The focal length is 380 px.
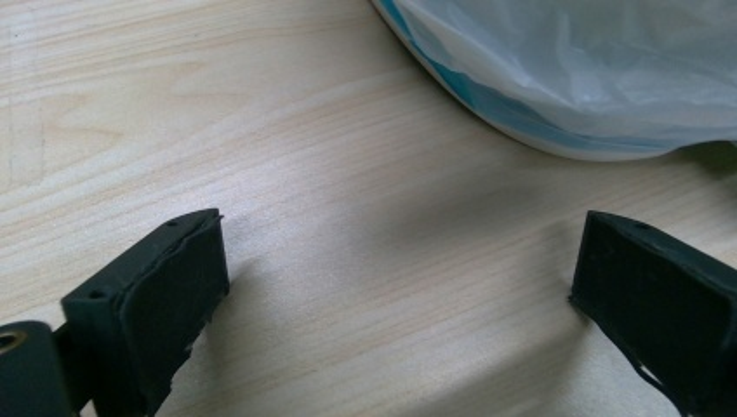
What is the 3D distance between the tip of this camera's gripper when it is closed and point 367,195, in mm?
16

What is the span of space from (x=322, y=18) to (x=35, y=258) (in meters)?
0.126

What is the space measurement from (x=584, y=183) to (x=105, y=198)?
5.90 inches

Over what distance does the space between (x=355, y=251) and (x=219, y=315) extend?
0.133 feet

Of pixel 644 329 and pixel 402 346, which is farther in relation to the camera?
pixel 402 346

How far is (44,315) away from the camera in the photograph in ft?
0.325

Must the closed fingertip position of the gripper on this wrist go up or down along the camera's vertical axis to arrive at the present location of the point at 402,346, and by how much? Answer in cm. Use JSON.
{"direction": "down", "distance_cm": 2.8}

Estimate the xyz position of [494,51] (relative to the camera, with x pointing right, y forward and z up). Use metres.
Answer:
(0.027, 0.080, 0.034)

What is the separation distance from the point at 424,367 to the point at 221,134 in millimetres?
95

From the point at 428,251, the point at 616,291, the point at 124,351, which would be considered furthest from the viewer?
the point at 428,251

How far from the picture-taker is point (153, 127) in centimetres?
12.6

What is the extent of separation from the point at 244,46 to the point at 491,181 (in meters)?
0.104

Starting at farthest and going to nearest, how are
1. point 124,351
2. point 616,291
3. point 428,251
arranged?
point 428,251 → point 616,291 → point 124,351

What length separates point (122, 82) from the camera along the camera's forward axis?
5.29 inches

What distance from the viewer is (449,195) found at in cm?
11.8

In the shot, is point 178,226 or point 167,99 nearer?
point 178,226

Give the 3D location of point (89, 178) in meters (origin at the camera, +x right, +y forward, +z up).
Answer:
(-0.087, 0.117, 0.010)

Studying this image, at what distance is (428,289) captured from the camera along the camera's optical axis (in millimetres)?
105

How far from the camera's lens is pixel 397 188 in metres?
0.118

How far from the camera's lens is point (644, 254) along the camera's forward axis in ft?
0.236

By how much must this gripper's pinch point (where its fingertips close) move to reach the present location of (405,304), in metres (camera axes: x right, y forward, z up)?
(0.001, -0.011, -0.019)

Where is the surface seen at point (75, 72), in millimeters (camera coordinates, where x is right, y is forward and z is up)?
(-107, 136, 50)

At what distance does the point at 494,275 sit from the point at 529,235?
1.8cm

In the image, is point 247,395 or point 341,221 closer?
point 247,395

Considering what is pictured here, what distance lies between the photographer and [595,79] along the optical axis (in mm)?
76

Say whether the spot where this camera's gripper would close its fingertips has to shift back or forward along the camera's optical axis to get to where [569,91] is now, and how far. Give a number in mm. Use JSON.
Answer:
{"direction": "back", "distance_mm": 36}

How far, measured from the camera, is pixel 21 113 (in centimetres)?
12.7
